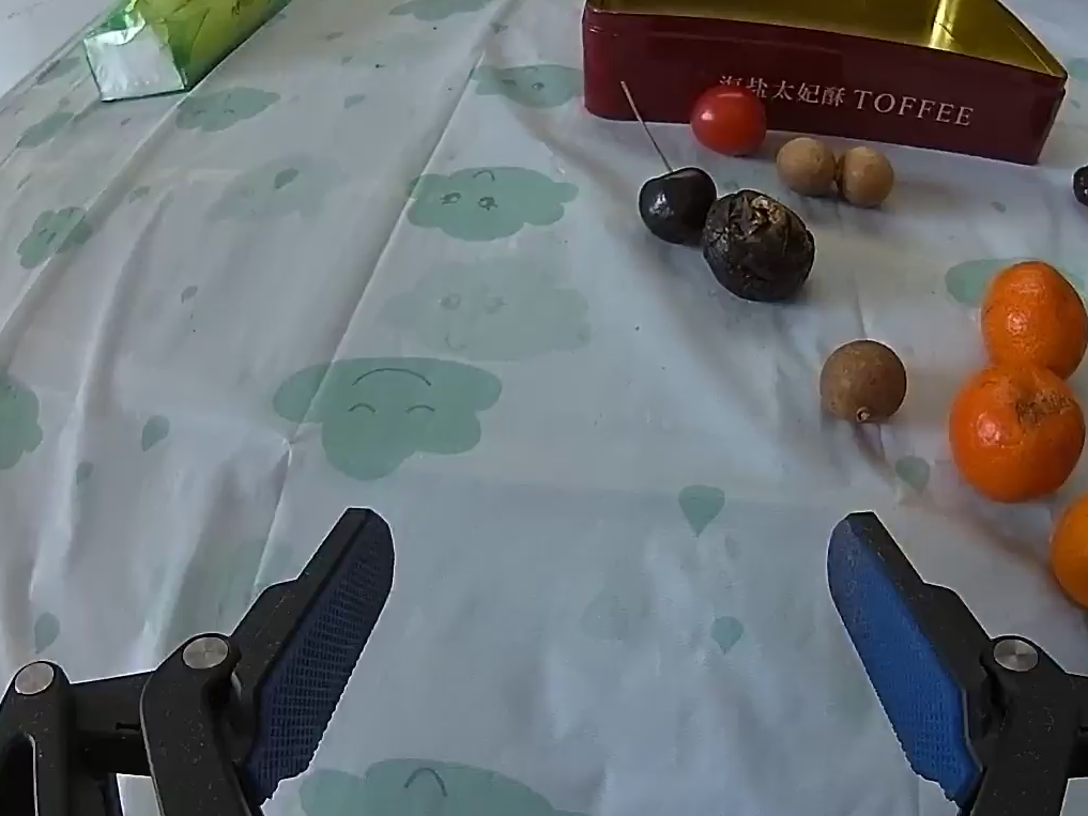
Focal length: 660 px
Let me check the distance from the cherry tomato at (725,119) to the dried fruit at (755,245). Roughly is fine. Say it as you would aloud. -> seventy-eight millimetres
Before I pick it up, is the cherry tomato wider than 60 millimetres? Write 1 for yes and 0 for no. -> 0
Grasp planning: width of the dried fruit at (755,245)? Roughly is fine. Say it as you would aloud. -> thirty-seven millimetres
